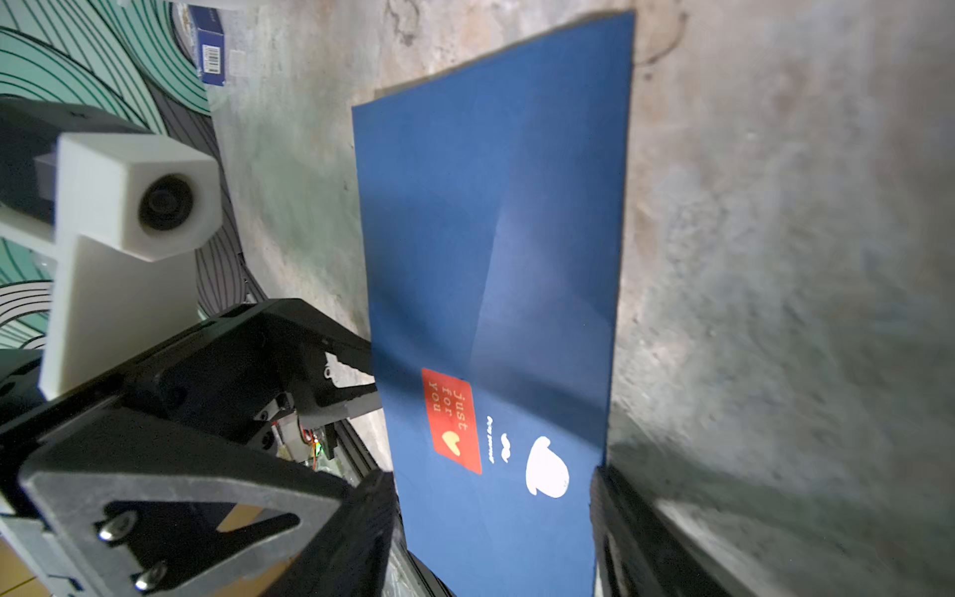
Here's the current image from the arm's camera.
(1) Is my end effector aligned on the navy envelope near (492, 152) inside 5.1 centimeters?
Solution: no
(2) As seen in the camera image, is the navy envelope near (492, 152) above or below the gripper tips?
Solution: above
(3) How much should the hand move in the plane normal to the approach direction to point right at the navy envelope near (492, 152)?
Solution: right: 0.1 centimeters and up: 8.0 centimeters
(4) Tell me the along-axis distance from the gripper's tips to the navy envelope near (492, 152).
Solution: 3.3 centimeters
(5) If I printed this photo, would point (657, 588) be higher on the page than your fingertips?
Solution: no
